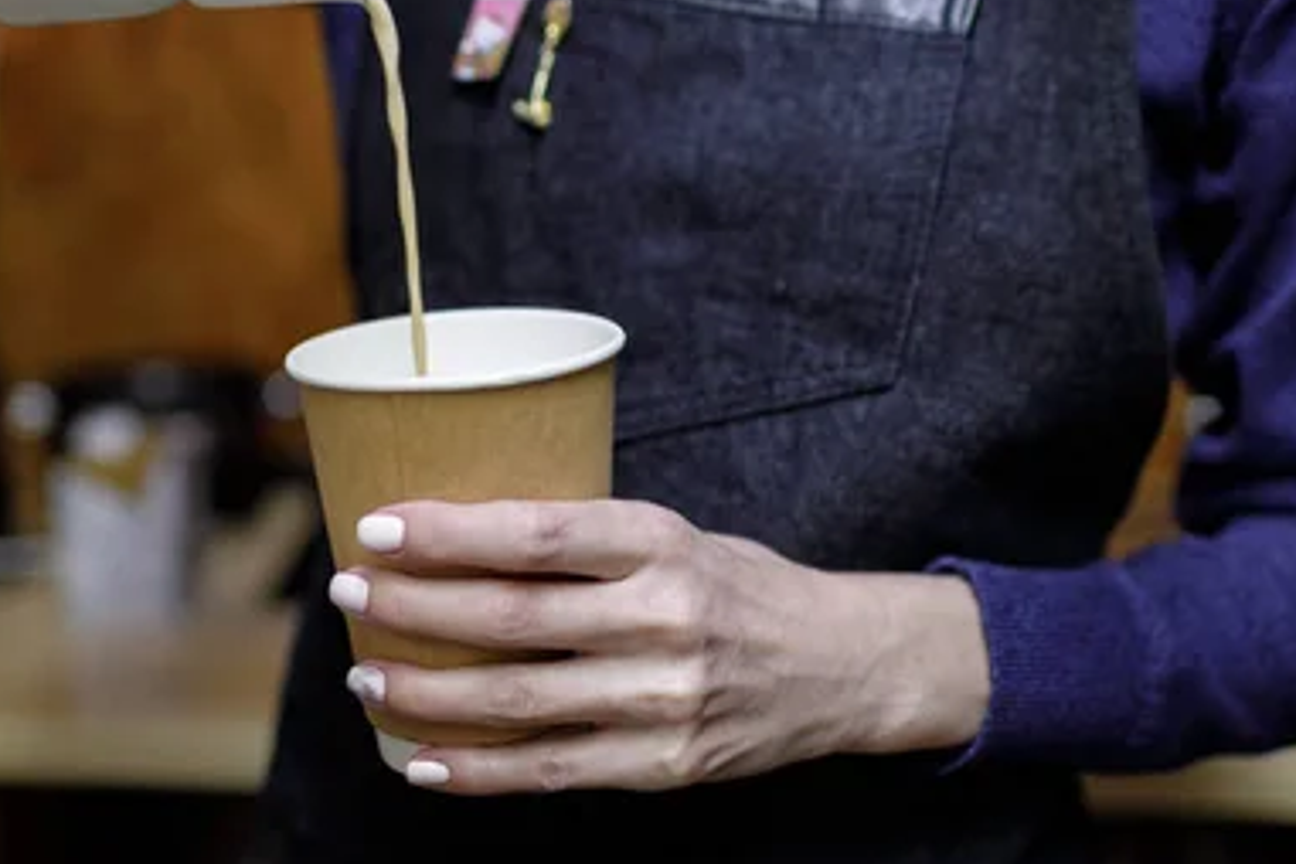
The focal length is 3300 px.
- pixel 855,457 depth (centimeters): 98.2
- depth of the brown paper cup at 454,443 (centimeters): 82.9
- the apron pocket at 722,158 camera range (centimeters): 99.7
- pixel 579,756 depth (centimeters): 86.9
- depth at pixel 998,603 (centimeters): 94.5
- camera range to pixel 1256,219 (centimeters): 97.5
